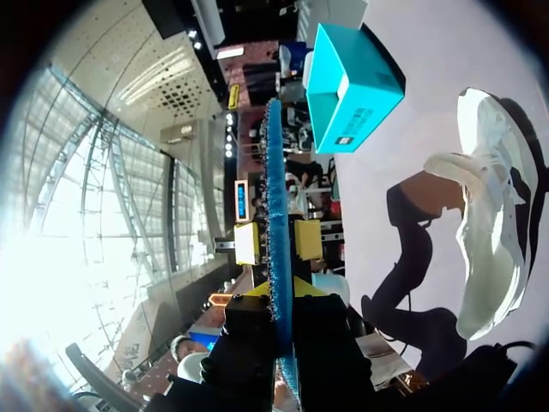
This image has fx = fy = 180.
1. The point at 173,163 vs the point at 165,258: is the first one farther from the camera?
Yep.
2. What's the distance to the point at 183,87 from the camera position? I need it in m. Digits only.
4.15
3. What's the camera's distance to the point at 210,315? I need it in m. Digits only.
3.98
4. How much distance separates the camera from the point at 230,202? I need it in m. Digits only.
6.23
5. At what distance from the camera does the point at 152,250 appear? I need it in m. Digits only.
4.14
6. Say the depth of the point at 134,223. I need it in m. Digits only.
3.67
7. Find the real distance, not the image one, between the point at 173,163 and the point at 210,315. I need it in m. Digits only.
5.10
